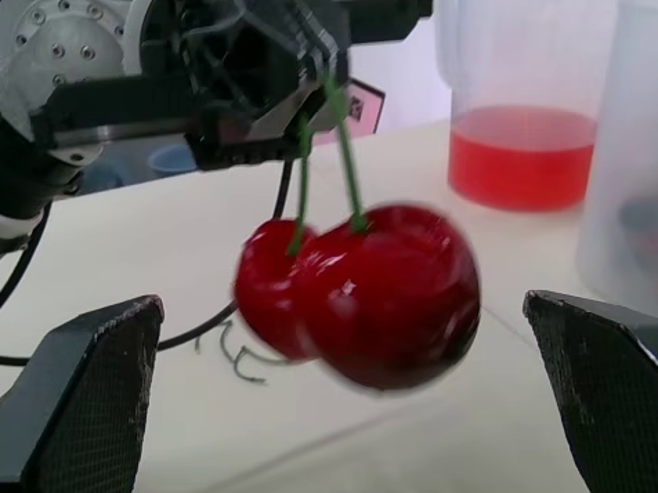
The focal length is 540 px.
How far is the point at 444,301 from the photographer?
0.299 ft

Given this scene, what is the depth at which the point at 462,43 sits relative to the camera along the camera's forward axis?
22.81 inches

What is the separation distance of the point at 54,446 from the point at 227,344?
36.2 centimetres

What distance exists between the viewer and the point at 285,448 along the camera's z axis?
1.089 ft

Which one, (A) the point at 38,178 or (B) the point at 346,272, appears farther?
(A) the point at 38,178

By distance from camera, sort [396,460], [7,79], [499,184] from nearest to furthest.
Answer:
[7,79] < [396,460] < [499,184]

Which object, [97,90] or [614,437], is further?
[97,90]

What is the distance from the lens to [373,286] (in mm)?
89

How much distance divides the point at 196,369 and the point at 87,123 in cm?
27.3

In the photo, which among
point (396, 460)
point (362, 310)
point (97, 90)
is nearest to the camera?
point (362, 310)

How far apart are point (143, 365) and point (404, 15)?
132mm

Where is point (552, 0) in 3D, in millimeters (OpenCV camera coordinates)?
(201, -222, 506)

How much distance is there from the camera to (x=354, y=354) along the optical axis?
0.297 feet

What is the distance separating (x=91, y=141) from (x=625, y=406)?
14.3cm

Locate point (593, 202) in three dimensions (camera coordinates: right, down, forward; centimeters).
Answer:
(22.3, -3.7, 47.0)

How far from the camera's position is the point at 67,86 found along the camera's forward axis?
14.4 cm

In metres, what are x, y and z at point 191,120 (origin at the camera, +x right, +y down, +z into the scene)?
(-0.038, -0.034, 0.147)

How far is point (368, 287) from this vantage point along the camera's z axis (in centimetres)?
8.9

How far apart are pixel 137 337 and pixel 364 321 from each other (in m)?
0.037

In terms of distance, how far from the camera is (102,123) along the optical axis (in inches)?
5.79

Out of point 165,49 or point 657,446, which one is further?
point 165,49

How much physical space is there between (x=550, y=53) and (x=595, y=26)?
1.61 inches

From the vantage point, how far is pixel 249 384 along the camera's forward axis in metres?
0.378
